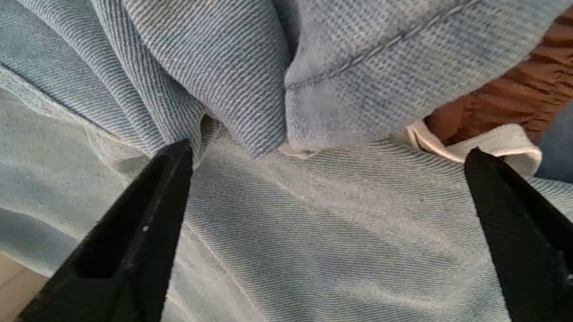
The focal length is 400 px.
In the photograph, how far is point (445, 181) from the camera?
14.9 cm

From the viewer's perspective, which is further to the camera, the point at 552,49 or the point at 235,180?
the point at 235,180

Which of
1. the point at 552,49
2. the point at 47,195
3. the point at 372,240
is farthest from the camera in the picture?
the point at 47,195

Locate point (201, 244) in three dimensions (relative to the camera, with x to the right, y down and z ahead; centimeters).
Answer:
(-5.0, 5.0, 24.3)

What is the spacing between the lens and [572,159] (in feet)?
0.499

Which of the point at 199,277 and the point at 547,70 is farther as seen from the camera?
the point at 199,277

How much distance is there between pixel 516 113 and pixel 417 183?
43 millimetres

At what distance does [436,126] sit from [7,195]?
0.940 ft

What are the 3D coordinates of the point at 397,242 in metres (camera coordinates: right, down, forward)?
(0.050, 0.037, 0.181)

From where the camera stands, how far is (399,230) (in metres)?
0.176

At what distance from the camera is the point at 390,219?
17.5 centimetres

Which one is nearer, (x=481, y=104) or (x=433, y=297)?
(x=481, y=104)

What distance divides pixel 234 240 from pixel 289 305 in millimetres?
47

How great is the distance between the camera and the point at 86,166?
25.3cm

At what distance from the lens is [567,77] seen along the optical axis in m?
0.124

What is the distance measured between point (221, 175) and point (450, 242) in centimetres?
11.5

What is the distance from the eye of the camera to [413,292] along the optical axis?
192 millimetres

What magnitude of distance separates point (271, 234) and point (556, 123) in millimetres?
139

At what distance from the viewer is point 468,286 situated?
180 mm

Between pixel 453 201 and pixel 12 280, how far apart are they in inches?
46.96

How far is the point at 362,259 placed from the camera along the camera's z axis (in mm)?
196

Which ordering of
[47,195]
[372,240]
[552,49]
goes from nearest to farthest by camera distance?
[552,49], [372,240], [47,195]

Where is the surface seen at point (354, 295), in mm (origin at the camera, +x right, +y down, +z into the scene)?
(35, 69, 206)
